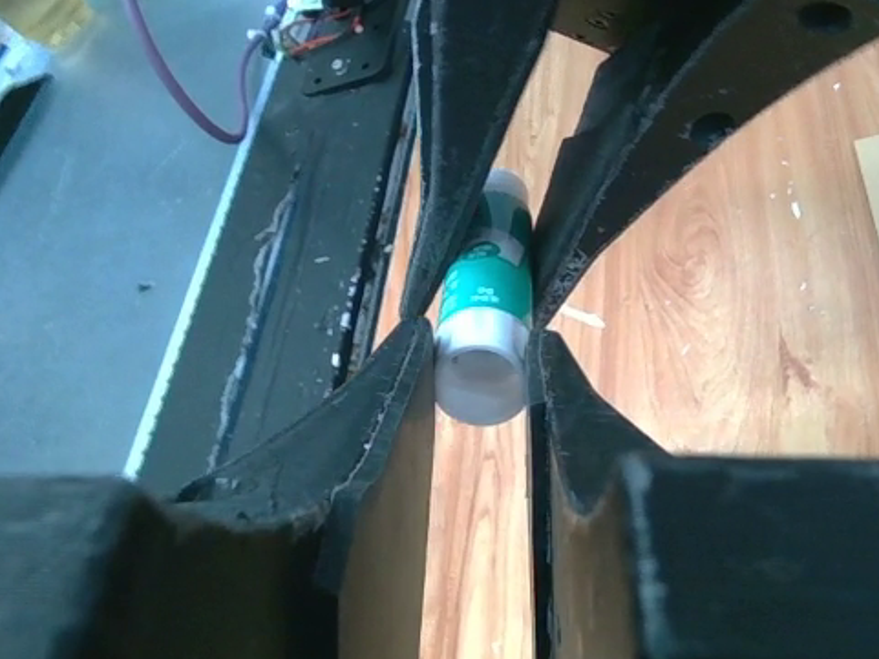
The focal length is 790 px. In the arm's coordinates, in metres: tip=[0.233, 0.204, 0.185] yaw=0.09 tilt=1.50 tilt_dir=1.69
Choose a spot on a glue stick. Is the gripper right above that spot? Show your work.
Glue stick: pixel (487, 287)
Going straight down, the gripper lands at: (693, 559)
Gap right in the picture ≈ 0.000 m
Gap up in the picture ≈ 0.013 m
Picture right, in the arm's axes = (cos(yaw), sin(yaw)) = (cos(0.09), sin(0.09)) = (0.996, 0.090)
Picture up, in the arm's axes = (-sin(yaw), cos(yaw)) = (-0.090, 0.996)
Move = gap right · picture right + gap up · picture up = 0.000 · (0.996, 0.090) + 0.013 · (-0.090, 0.996) = (-0.001, 0.013) m
Target = tip + move = (0.233, 0.204) + (-0.001, 0.013) = (0.232, 0.217) m
Distance to move = √((-0.001)² + 0.013²) = 0.013 m
Lined up (within 0.02 m)? 0.013 < 0.02, so yes
